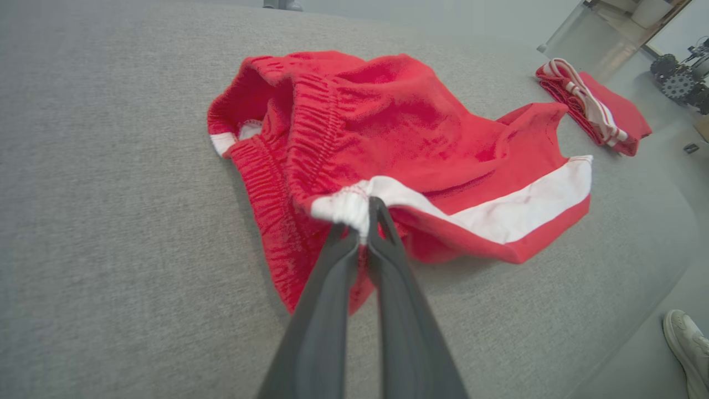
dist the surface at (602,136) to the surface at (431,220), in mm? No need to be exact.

Roughly 395 mm

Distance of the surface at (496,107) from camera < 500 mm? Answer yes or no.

Yes

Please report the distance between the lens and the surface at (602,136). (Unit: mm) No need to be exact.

Roughly 358 mm

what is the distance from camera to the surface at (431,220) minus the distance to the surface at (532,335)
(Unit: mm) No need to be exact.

Roughly -69 mm

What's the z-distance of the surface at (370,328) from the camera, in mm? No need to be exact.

Roughly 158 mm

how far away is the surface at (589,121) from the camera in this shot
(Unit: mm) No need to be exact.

Roughly 369 mm

